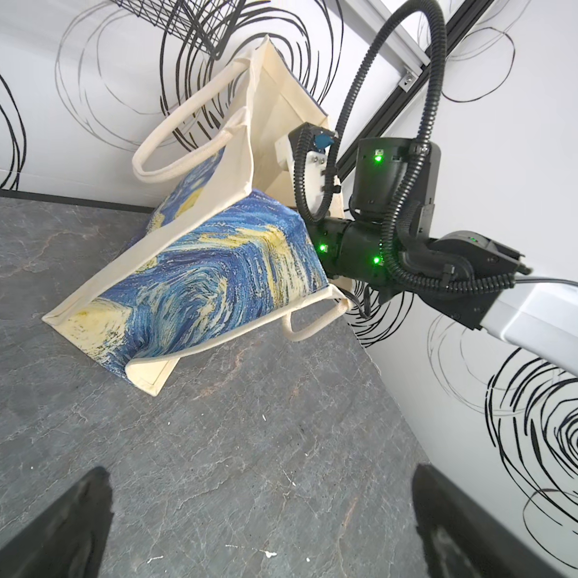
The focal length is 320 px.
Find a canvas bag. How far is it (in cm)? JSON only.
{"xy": [271, 103], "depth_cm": 47.1}
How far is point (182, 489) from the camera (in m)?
0.362
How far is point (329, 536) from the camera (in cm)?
42.8
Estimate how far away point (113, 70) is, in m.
0.432
